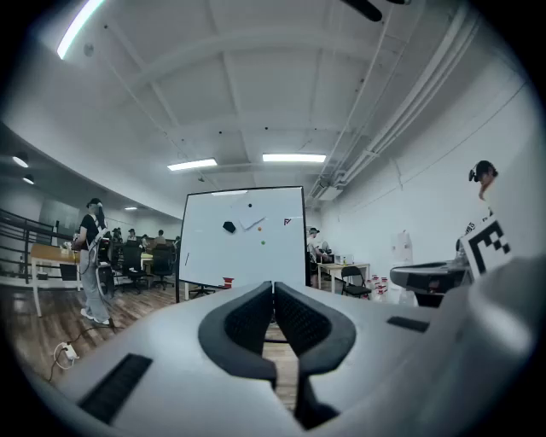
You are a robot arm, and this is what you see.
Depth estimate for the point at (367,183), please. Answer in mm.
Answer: Around 2820 millimetres.
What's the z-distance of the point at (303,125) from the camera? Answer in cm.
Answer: Around 249.6 centimetres.
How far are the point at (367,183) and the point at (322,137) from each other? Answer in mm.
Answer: Around 1619 millimetres.
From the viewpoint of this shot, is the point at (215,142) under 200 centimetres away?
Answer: Nope.
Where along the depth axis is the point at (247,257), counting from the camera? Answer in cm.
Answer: Around 103.2 centimetres.
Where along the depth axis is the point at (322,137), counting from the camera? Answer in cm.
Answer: Around 275.7 centimetres.
